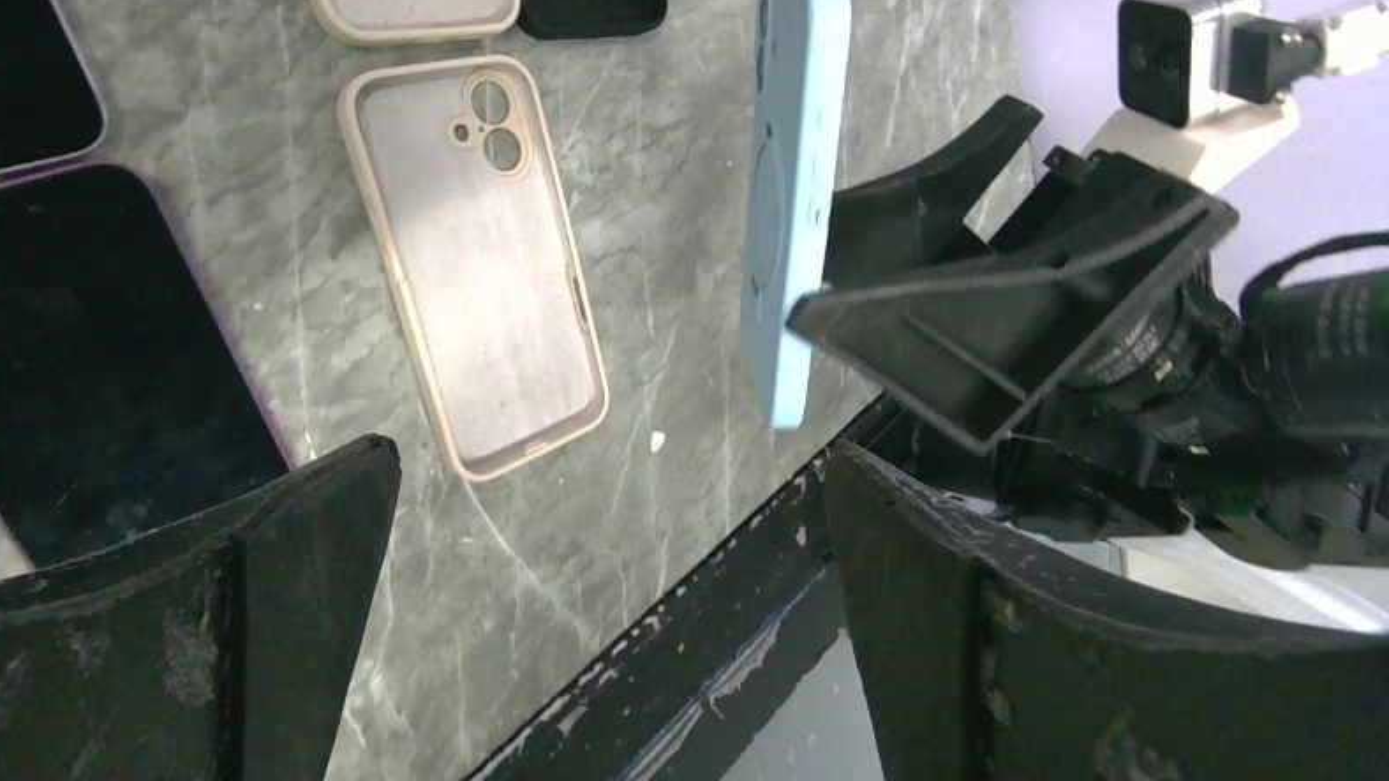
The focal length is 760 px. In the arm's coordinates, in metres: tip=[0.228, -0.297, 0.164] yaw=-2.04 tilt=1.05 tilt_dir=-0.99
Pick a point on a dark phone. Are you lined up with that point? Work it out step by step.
Dark phone: pixel (62, 357)
Going straight down, the gripper lands at: (336, 399)
Offset right in the image ≈ -0.077 m
Offset up in the image ≈ 0.015 m
Image right, in the arm's axes = (cos(yaw), sin(yaw)) = (cos(-2.04), sin(-2.04)) = (-0.452, -0.892)
Image up, in the arm's axes = (-sin(yaw), cos(yaw)) = (0.892, -0.452)
Move = offset right × image right + offset up × image up = -0.077 × (-0.452, -0.892) + 0.015 × (0.892, -0.452) = (0.048, 0.062) m
New position = tip + move = (0.228, -0.297) + (0.048, 0.062) = (0.276, -0.235) m
Length of the move = √(0.048² + 0.062²) = 0.078 m
Lined up (within 0.02 m)? 0.078 ≥ 0.02, so no
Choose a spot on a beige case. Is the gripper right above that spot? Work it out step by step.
Beige case: pixel (462, 194)
Going straight down, the gripper lands at: (336, 399)
Offset right in the image ≈ 0.044 m
Offset up in the image ≈ 0.075 m
Image right, in the arm's axes = (cos(yaw), sin(yaw)) = (cos(-2.04), sin(-2.04)) = (-0.452, -0.892)
Image up, in the arm's axes = (-sin(yaw), cos(yaw)) = (0.892, -0.452)
Move = offset right × image right + offset up × image up = 0.044 × (-0.452, -0.892) + 0.075 × (0.892, -0.452) = (0.047, -0.073) m
New position = tip + move = (0.228, -0.297) + (0.047, -0.073) = (0.275, -0.370) m
Length of the move = √(0.047² + (-0.073)²) = 0.087 m
Lined up (within 0.02 m)? 0.087 ≥ 0.02, so no
